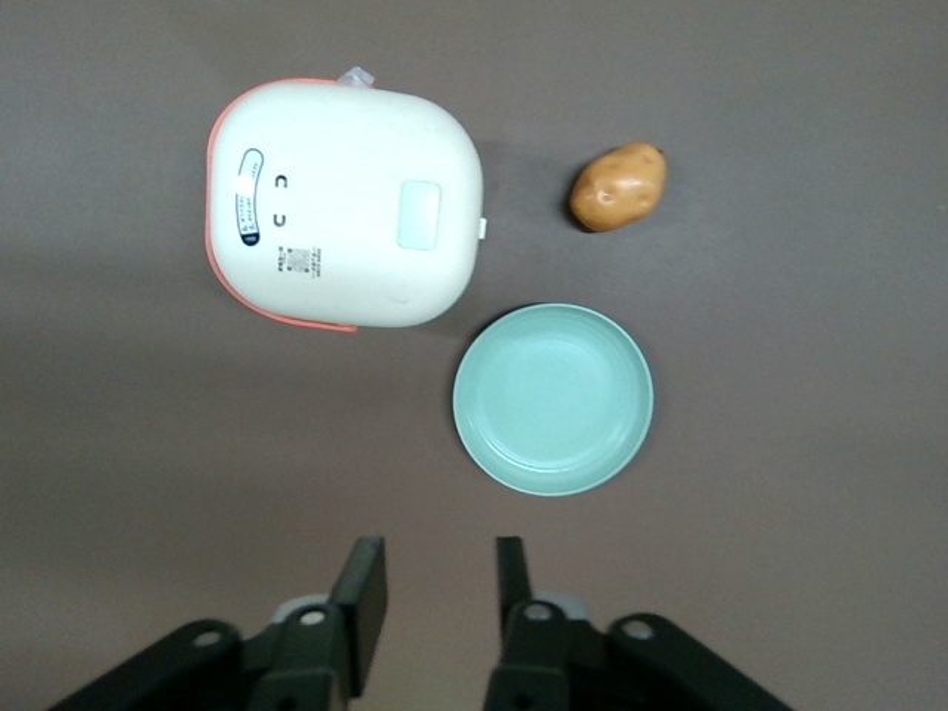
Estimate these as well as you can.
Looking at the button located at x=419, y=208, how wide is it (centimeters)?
Around 2.5 centimeters
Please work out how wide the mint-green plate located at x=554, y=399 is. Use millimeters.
Around 198 millimeters
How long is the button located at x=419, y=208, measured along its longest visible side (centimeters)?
Around 4.4 centimeters
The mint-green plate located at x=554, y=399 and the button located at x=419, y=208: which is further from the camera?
The mint-green plate
